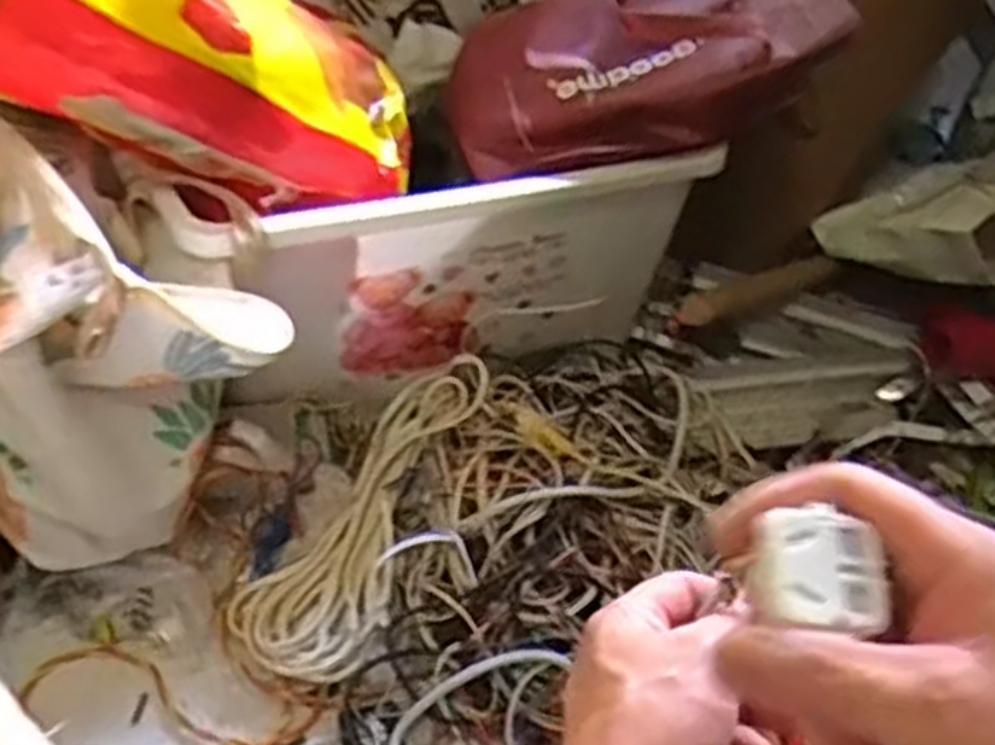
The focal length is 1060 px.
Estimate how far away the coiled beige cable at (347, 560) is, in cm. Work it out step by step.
Edges: (487, 367), (244, 663)
Real span ~ 34.2 cm
Span in pixels = sqrt((487 - 244)**2 + (663 - 367)**2) = 383 px
Distance from the camera = focal length * real span / span in pixels = 1060 * 34.2 / 383 = 94.7 cm
